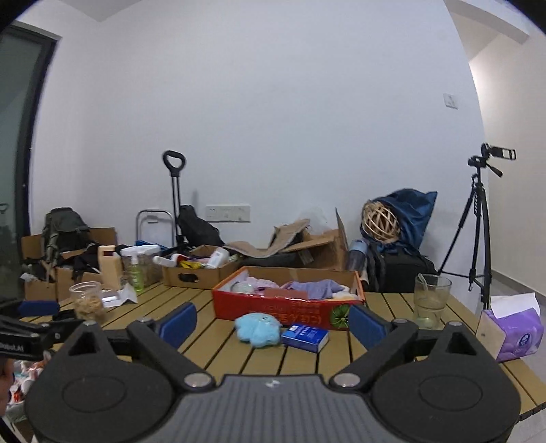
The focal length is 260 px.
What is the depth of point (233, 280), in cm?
66.0
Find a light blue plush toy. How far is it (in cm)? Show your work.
Position in the image: (258, 329)
Edge pixels: (235, 330), (280, 330)
Size in pixels = 280 - 235 = 45 px
Real size: about 8.6 cm
Distance = focal length * real size / size in pixels = 260 * 8.6 / 45 = 49.7 cm
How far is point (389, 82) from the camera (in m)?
1.060
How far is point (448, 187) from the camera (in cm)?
109.6
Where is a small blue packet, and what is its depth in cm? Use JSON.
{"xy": [304, 337], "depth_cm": 42.7}
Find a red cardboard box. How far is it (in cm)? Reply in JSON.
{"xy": [283, 307], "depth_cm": 50.7}
